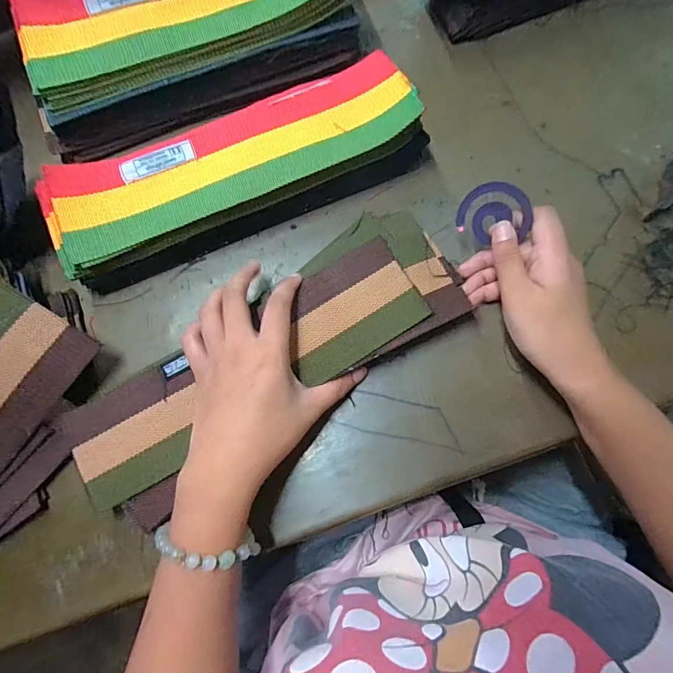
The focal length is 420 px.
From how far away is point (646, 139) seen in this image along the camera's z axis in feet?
1.230

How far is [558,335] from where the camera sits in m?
0.270

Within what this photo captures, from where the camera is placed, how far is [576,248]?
34.8 centimetres

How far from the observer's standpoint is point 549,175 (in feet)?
1.203

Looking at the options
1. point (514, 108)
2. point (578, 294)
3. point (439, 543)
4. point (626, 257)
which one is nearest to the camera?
point (578, 294)

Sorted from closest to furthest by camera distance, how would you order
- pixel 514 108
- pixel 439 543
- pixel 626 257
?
1. pixel 439 543
2. pixel 626 257
3. pixel 514 108

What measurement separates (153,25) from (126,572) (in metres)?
0.443

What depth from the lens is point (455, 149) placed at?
377 mm

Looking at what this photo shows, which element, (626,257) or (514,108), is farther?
(514,108)

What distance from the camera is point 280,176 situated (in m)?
0.340

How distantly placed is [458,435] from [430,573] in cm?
10.1

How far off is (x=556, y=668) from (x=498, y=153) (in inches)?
14.50

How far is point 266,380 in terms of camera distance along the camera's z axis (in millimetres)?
266

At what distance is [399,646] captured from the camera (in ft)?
0.691

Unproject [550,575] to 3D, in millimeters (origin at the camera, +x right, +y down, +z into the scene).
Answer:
(113, 127, 221)

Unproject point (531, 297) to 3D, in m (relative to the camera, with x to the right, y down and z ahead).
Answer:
(0.129, -0.026, 0.274)

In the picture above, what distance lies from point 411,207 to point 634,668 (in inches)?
12.67

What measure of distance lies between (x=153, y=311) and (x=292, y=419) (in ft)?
0.544

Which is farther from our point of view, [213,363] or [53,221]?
[53,221]

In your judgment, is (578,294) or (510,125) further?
(510,125)

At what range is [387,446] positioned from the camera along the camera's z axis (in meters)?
0.323

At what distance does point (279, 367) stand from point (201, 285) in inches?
5.09

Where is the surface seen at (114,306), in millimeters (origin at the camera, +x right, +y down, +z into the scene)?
(-189, -25, 354)
